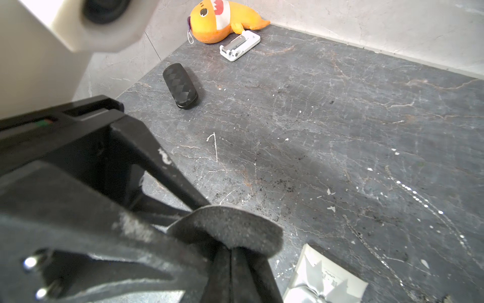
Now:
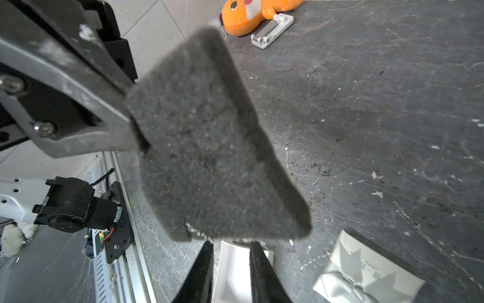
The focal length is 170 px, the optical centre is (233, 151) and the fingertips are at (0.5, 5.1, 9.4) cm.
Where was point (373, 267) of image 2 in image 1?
[331, 275]
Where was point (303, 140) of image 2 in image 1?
[270, 157]
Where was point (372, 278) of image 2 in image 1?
[331, 287]
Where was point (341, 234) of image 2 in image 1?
[305, 248]
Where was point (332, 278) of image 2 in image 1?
[300, 291]
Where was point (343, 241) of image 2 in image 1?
[307, 254]
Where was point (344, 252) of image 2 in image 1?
[309, 265]
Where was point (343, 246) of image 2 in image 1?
[308, 259]
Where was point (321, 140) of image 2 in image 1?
[286, 158]
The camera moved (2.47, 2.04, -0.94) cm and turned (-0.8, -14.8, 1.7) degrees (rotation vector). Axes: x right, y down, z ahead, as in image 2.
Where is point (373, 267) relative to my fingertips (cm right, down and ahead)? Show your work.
Same point in image 1: (331, 275)
Lens distortion: small
With the camera's turn undone = (331, 275) rotated by (0.8, 14.8, -1.7) degrees = (405, 294)
Disparity in x = 405 - 373 = 32 px
Pixels from centre = 405 - 233 = 172 px
Depth = (focal length · move right - pixels from centre · move ahead) / disparity = (170 · 2.47 - 172 · (-0.94)) / 32 = (419.9 - (-161.68)) / 32 = 581.58 / 32 = 18.2 cm
Right of the camera ≈ 15.2 cm
Down from the camera ≈ 11.5 cm
From the fingertips = (right, down, depth) - fingertips = (15.2, 11.5, 18.2) - (0.5, 5.1, 9.4) = (14.7, 6.4, 8.8) cm
Between the fingers? no
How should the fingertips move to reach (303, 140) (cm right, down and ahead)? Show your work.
Same point in image 1: (270, 157)
Lens distortion: small
With the camera's turn undone = (270, 157) rotated by (0.8, 14.8, -1.7) degrees = (320, 153)
Disparity in x = 320 - 303 = 17 px
Pixels from centre = 320 - 233 = 87 px
Depth = (focal length · move right - pixels from centre · move ahead) / disparity = (170 · 2.47 - 87 · (-0.94)) / 17 = (419.9 - (-81.78)) / 17 = 501.68 / 17 = 29.5 cm
Right of the camera = (x - centre x) · depth / focal length = (303 - 233) · 29.5 / 170 = 12.1 cm
Down from the camera = (y - centre y) · depth / focal length = (140 - 151) · 29.5 / 170 = -1.9 cm
From the fingertips = (right, down, depth) - fingertips = (12.1, -1.9, 29.5) - (0.5, 5.1, 9.4) = (11.6, -7.0, 20.1) cm
Between the fingers? no
